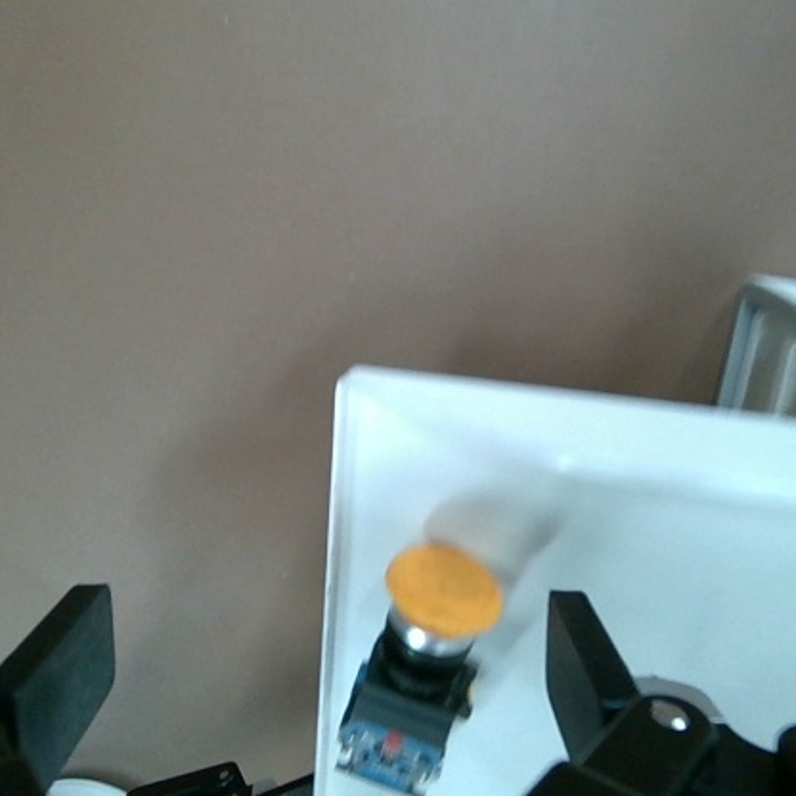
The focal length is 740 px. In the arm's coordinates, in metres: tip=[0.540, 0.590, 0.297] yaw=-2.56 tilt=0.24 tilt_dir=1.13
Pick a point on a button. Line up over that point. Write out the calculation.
Button: at (427, 643)
Where the gripper would land: (396, 472)
Offset right in the image ~ 0.012 m
Offset up in the image ~ -0.053 m
Image right, in the arm's axes = (cos(yaw), sin(yaw)) = (cos(-2.56), sin(-2.56)) = (-0.836, -0.549)
Image up, in the arm's axes = (-sin(yaw), cos(yaw)) = (0.549, -0.836)
Move = offset right * image right + offset up * image up = 0.012 * (-0.836, -0.549) + (-0.053) * (0.549, -0.836) = (-0.039, 0.038) m
Goal = tip + move = (0.540, 0.590) + (-0.039, 0.038) = (0.501, 0.628) m
Distance to move = sqrt((-0.039)**2 + 0.038**2) = 0.054 m
Already lined up (within 0.02 m)? 0.054 >= 0.02, so no
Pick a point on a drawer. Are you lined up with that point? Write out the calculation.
Drawer: at (630, 490)
Where the gripper would land: (396, 472)
Offset right in the image ~ 0.069 m
Offset up in the image ~ 0.003 m
Image right, in the arm's axes = (cos(yaw), sin(yaw)) = (cos(-2.56), sin(-2.56)) = (-0.836, -0.549)
Image up, in the arm's axes = (-sin(yaw), cos(yaw)) = (0.549, -0.836)
Move = offset right * image right + offset up * image up = 0.069 * (-0.836, -0.549) + 0.003 * (0.549, -0.836) = (-0.056, -0.040) m
Goal = tip + move = (0.540, 0.590) + (-0.056, -0.040) = (0.484, 0.550) m
Distance to move = sqrt((-0.056)**2 + (-0.040)**2) = 0.069 m
Lined up (within 0.02 m)? 0.069 >= 0.02, so no
